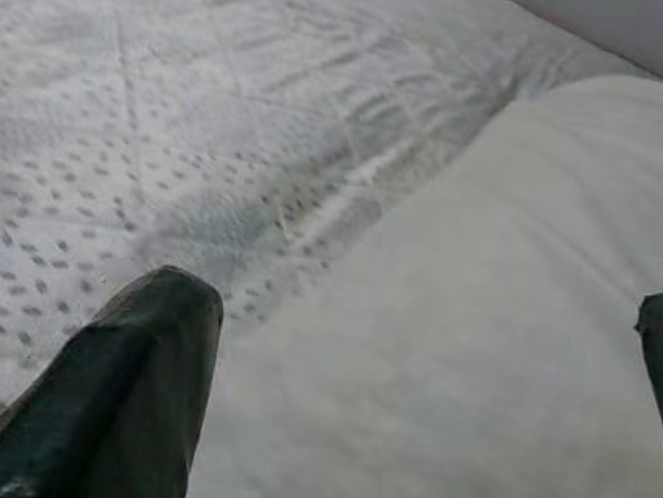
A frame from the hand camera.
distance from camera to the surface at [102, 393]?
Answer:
Around 0.065 meters.
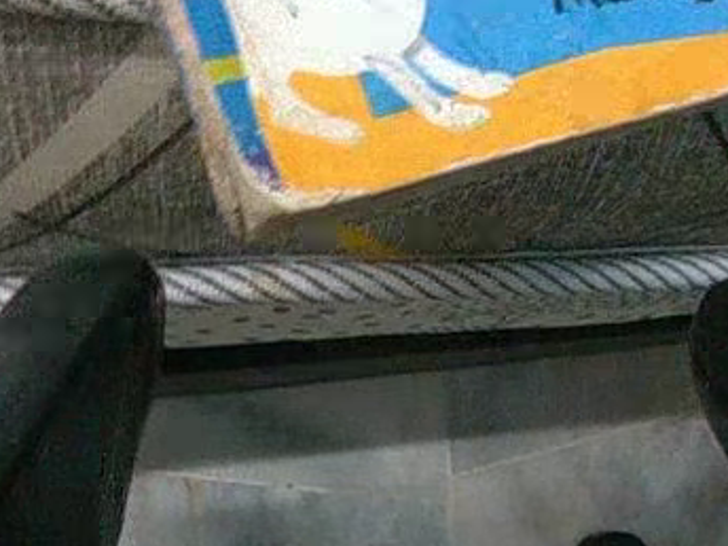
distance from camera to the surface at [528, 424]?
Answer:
Around 0.647 meters.
